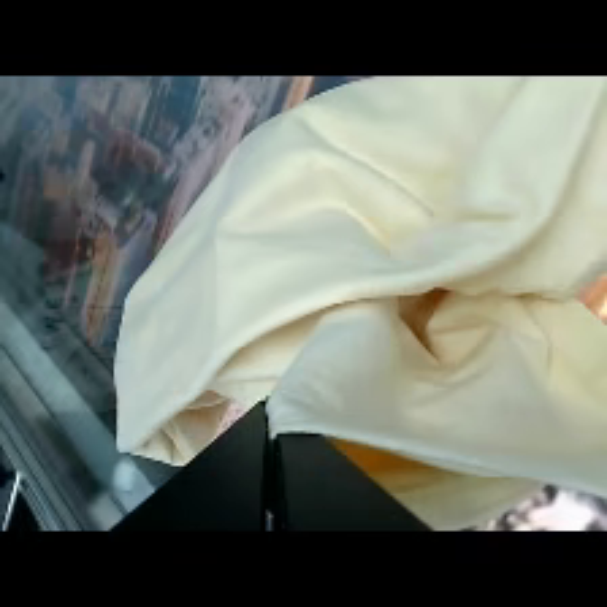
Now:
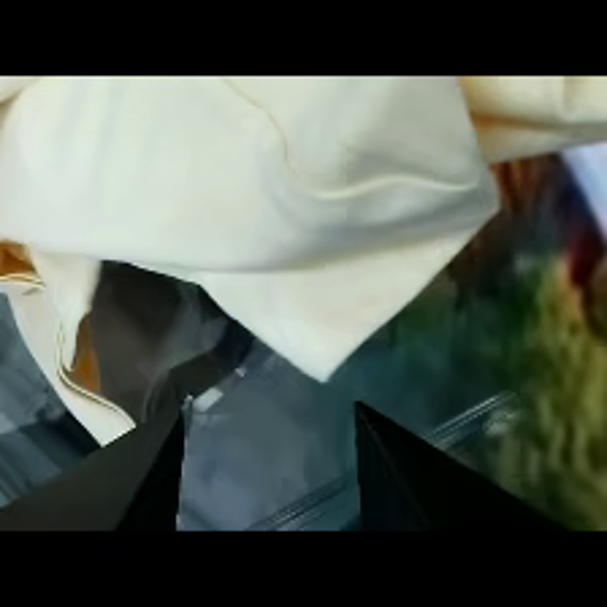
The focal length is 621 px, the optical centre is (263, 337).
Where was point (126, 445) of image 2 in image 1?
on the gripper
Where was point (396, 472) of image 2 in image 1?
on the gripper
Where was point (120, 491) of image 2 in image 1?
on the gripper
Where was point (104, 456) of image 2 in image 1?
on the gripper
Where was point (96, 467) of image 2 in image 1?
on the gripper
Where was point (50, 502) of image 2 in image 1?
on the gripper
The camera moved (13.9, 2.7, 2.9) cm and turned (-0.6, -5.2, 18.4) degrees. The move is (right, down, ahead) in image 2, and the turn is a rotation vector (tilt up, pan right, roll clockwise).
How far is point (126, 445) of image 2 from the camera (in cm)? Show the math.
In image 1: it moves with the camera, so can't triangulate
Depth ≈ 15.7 cm
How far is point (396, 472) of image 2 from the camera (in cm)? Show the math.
In image 1: it moves with the camera, so can't triangulate
Depth ≈ 15.3 cm
